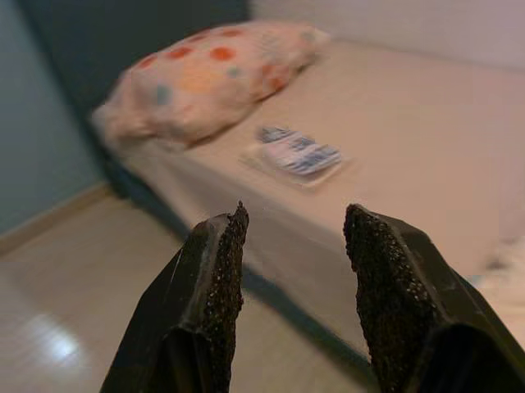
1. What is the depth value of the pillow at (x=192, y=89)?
Somewhere near 30.5 inches.
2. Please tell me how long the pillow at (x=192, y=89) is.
Roughly 28.3 inches at its longest.
